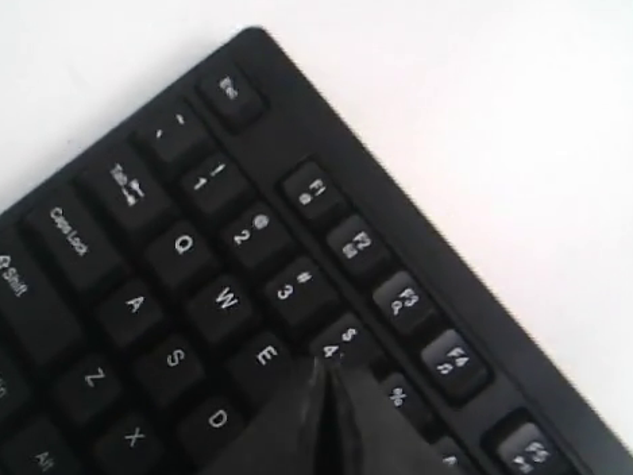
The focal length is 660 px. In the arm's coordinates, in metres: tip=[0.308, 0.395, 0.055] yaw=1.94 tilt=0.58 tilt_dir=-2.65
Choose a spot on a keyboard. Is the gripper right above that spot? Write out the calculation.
Keyboard: at (85, 354)
Where the gripper would land: (334, 429)
Error right in the image: about -0.065 m
Error up in the image: about 0.019 m
Image right, in the arm's axes = (cos(yaw), sin(yaw)) = (cos(1.94), sin(1.94)) = (-0.361, 0.933)
Image up, in the arm's axes = (-sin(yaw), cos(yaw)) = (-0.933, -0.361)
Move = error right * image right + error up * image up = -0.065 * (-0.361, 0.933) + 0.019 * (-0.933, -0.361) = (0.006, -0.068) m
Target = tip + move = (0.308, 0.395) + (0.006, -0.068) = (0.314, 0.327) m
Length of the move = sqrt(0.006^2 + (-0.068)^2) = 0.068 m
Lined up (within 0.02 m)? 0.068 >= 0.02, so no
